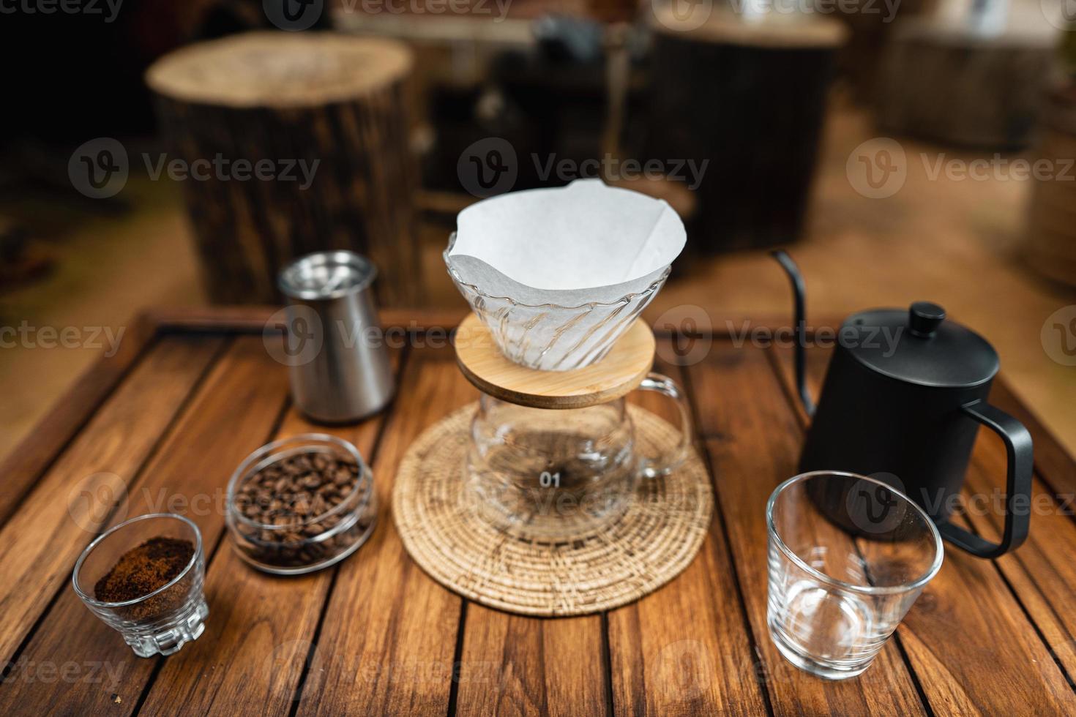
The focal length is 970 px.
> Please determine how far apart the stainless steel container at (336,338) and the black gooseneck kettle at (913,410) are. Reply in plain English.
Approximately 14 inches.
> So how much further back is the stainless steel container at (336,338) than pixel (500,297), then? Reply in plain English.
It's 5 inches farther away.
> What's the camera's distance to the black gooseneck kettle? Reply in plain English.
Close to 20 inches.
> How far from the empty drinking glass at (844,568) is the woven rattan coaster at (547,565)? Reply in plain English.
~6 inches
> What is the Euclidean distance between pixel (500,297) and the white paper filter at (563,268)? Reply in plain English.
I get 3 inches.
> What is the distance between the camera and the white paper filter? Reply in plain English.
Close to 22 inches.
